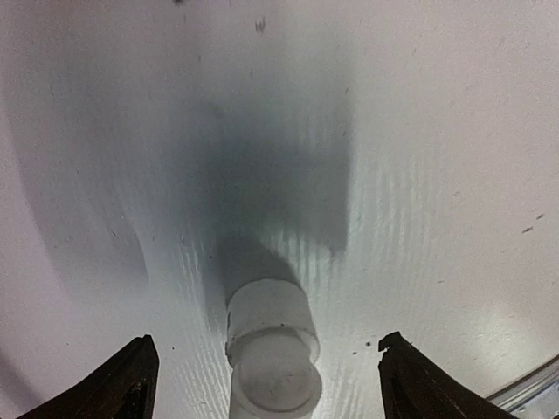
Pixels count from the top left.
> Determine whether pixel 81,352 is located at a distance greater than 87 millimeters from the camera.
yes
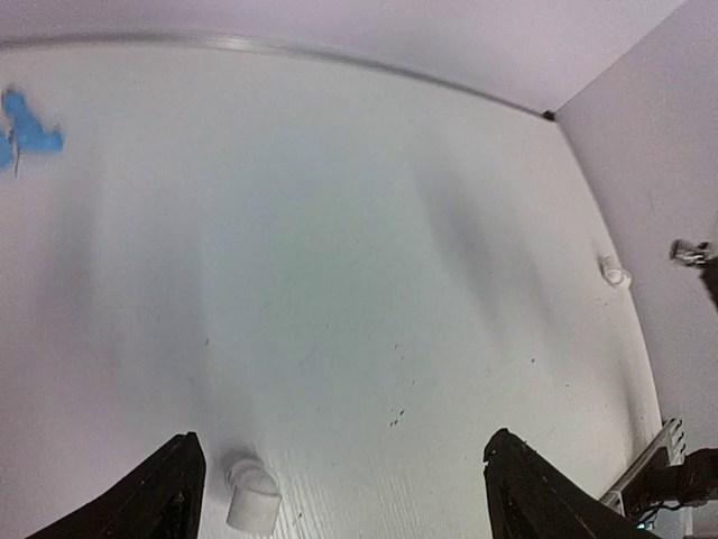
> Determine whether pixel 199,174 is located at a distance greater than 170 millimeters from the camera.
yes
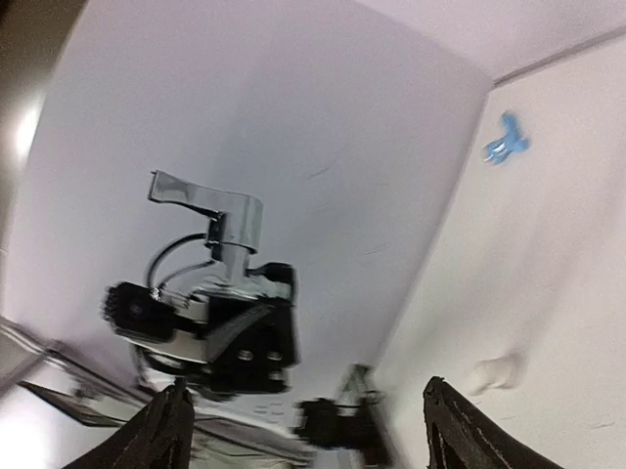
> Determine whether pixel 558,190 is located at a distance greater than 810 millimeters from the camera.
no
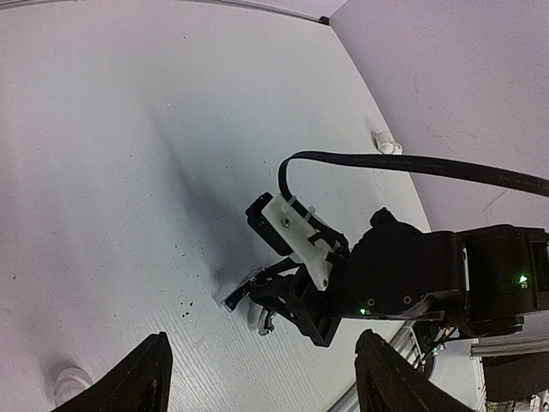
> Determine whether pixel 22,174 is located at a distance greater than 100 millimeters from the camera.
yes
